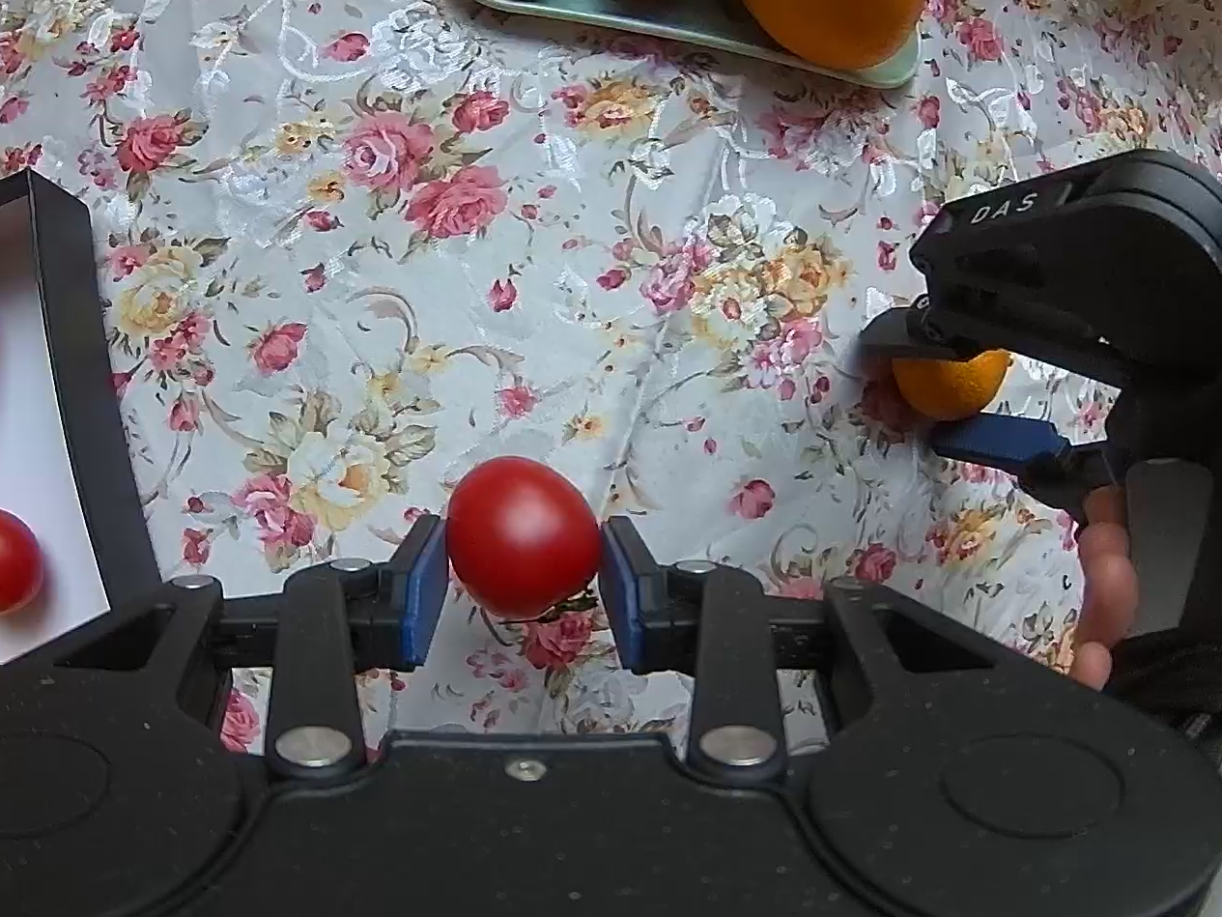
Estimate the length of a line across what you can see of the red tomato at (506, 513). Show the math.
True size ≈ 3.4 cm
Edge pixels: (479, 464), (558, 605)
Apparent size = √((558 − 479)² + (605 − 464)²) = 162 px
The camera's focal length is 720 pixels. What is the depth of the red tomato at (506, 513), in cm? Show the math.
Distance = focal length × true size ÷ apparent size = 720 × 3.4 ÷ 162 = 15.1 cm
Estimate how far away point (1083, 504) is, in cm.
15.6
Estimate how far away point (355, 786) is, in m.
0.06
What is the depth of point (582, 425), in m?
0.21
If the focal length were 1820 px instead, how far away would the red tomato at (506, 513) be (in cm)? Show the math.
Distance = focal length × true size ÷ apparent size = 1820 × 3.4 ÷ 162 = 38.2 cm
